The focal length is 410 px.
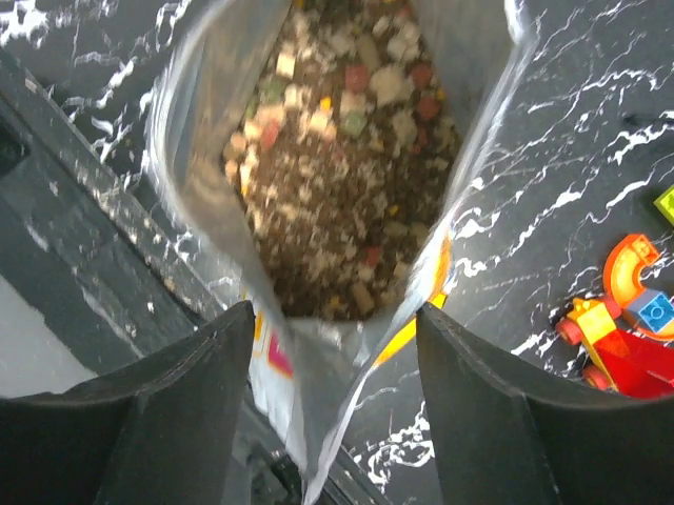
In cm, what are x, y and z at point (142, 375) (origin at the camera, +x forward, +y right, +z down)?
(8.1, -3.8, 2.3)

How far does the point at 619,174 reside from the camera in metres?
0.435

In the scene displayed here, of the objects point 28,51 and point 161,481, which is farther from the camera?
point 28,51

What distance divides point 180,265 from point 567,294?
41.5cm

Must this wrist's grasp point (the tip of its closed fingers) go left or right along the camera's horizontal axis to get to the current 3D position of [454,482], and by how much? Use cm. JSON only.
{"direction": "right", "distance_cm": 2.9}

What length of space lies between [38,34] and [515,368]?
19.76 inches

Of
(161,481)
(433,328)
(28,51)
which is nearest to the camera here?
(161,481)

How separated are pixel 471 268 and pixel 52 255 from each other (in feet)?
1.423

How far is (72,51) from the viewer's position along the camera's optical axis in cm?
39.3

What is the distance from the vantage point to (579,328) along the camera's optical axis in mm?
427

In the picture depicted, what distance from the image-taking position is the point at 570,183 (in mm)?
434

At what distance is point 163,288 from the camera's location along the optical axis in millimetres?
429

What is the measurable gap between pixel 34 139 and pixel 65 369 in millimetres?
237

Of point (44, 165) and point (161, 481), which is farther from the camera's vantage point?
point (44, 165)

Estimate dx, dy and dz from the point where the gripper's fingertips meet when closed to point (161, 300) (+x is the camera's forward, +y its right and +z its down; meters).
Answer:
(0.281, -0.182, 0.026)

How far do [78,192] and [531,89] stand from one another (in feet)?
1.549

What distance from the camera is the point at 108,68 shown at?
397mm

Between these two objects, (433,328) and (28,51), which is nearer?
(433,328)

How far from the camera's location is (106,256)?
42.1 centimetres

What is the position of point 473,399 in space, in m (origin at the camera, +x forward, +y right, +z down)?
(0.083, 0.027, 0.029)

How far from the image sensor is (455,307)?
0.443 m

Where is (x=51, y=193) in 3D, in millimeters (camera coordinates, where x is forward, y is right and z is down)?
(411, -288, -64)

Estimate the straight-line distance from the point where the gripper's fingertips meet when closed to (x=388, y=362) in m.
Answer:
0.318

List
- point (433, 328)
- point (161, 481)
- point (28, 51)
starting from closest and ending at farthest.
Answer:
1. point (161, 481)
2. point (433, 328)
3. point (28, 51)

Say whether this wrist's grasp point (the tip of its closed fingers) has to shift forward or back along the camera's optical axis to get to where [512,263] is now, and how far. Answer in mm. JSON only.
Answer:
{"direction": "forward", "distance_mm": 292}

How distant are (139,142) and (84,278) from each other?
0.150 metres

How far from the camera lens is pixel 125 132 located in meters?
0.404
